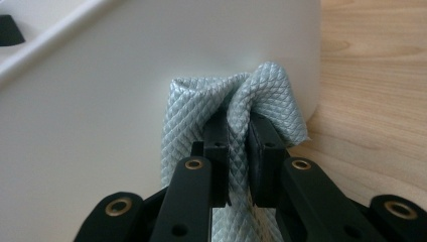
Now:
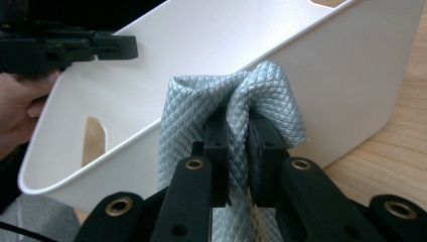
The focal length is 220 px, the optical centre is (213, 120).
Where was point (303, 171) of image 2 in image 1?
on the gripper
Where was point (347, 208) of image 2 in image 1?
on the gripper
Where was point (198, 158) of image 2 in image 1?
on the gripper
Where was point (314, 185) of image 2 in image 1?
on the gripper
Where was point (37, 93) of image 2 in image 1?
out of view
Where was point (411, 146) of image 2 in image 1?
[349, 137]
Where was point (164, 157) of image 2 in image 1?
moved
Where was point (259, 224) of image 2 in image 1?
moved
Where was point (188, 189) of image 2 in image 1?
on the gripper
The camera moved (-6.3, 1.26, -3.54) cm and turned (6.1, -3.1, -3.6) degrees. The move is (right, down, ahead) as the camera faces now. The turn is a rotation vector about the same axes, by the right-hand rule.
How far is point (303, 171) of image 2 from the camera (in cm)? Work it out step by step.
Match in image 1: it moves with the camera, so can't triangulate
Depth ≈ 6.9 cm
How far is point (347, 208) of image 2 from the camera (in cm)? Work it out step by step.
Match in image 1: it moves with the camera, so can't triangulate
Depth ≈ 5.4 cm
